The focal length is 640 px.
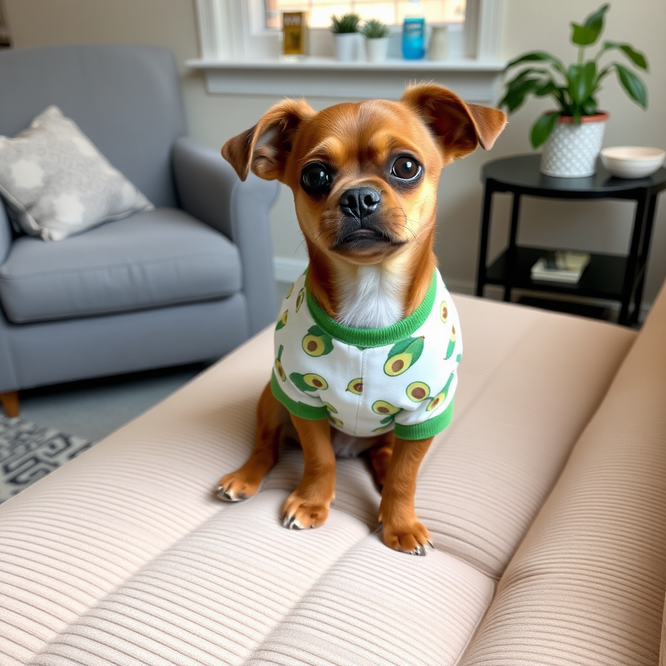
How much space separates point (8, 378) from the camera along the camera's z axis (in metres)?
1.94

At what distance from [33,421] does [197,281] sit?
681 mm

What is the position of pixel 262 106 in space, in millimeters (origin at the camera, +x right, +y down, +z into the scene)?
(-326, -1048, 2955)

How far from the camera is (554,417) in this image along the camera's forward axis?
123 centimetres

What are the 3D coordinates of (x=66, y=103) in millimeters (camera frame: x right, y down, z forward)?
(-1039, -892, 2488)

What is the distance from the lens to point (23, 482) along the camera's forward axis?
1.71m

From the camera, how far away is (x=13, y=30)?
3.42 meters

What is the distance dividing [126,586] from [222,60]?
2572mm

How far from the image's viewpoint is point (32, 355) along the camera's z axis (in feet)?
6.35

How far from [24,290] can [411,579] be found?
4.72 feet

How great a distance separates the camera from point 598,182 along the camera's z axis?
2018 mm

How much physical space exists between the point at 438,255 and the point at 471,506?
1.92 meters

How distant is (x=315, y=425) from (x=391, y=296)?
25 centimetres

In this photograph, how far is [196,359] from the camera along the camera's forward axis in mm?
2131

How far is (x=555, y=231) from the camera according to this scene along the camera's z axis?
2559 millimetres

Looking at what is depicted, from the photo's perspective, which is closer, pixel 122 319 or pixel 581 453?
pixel 581 453

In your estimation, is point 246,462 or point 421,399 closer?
point 421,399

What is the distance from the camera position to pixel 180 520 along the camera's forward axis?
39.9 inches

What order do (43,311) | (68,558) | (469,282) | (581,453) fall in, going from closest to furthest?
(68,558) < (581,453) < (43,311) < (469,282)

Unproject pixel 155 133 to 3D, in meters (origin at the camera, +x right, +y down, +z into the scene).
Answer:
(-0.72, -0.81, 2.60)

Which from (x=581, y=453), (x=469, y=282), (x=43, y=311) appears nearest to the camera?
(x=581, y=453)

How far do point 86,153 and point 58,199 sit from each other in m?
0.26

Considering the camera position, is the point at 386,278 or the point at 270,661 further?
the point at 386,278
